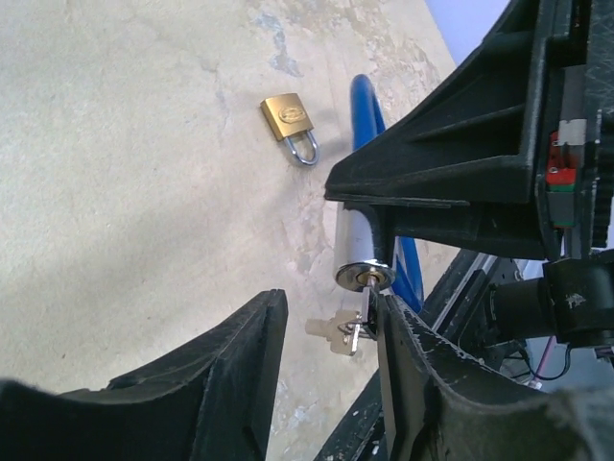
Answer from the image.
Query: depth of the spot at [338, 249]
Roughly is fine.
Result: 6 in.
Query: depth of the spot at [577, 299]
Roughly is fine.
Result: 14 in.
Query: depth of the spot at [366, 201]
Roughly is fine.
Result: 6 in.
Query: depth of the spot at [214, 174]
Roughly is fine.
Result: 11 in.
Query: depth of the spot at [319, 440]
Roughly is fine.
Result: 11 in.
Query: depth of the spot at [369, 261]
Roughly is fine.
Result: 6 in.
